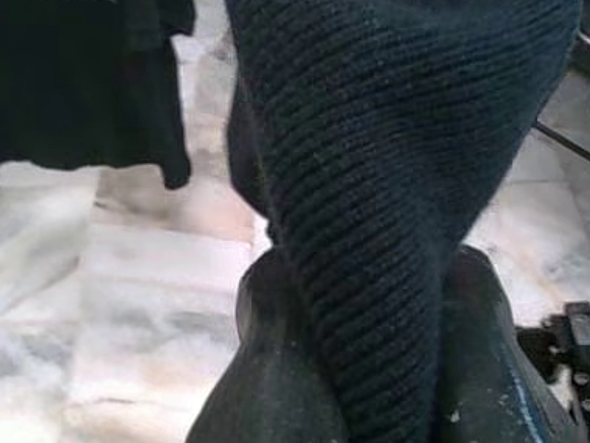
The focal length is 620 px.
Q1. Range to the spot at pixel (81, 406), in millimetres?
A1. It's roughly 903 millimetres from the lens.

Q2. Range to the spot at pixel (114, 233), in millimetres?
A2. Maybe 1098 millimetres.

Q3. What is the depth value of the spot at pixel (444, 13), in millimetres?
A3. Its depth is about 70 millimetres.

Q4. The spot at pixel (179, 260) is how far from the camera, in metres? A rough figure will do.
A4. It's about 1.06 metres away.

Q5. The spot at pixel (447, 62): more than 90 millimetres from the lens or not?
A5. no

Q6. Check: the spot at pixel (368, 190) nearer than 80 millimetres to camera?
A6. yes

